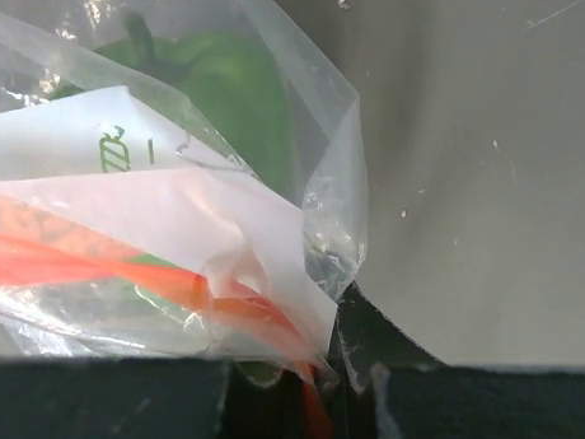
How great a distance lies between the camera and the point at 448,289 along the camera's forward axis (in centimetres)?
21.6

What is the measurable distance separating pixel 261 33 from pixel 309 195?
66 millimetres

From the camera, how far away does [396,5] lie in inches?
6.71

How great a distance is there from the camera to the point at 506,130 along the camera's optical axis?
0.578 ft

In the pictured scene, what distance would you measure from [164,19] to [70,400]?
7.42 inches

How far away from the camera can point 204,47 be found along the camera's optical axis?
0.195 meters

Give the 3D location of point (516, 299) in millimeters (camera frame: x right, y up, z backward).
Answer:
(96, -34, -206)

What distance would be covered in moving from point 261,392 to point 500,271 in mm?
185

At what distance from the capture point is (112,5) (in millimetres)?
199

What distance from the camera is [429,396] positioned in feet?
0.107

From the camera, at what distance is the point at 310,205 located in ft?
0.677

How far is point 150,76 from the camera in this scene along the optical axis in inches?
8.11

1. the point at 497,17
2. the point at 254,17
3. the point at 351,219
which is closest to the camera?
the point at 497,17

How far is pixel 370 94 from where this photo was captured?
189 millimetres

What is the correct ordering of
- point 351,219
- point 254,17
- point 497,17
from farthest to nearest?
point 351,219 → point 254,17 → point 497,17

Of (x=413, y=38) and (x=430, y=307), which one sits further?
(x=430, y=307)

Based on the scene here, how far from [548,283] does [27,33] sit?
242 millimetres

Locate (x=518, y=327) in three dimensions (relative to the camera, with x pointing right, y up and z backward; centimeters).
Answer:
(9.9, -4.7, -21.2)

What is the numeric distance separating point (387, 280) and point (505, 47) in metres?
0.111

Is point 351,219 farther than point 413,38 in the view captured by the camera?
Yes

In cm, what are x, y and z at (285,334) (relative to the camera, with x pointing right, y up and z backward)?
(-0.1, -2.0, -9.1)

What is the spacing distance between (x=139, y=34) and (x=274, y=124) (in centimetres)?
6.4

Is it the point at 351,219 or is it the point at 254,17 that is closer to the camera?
the point at 254,17
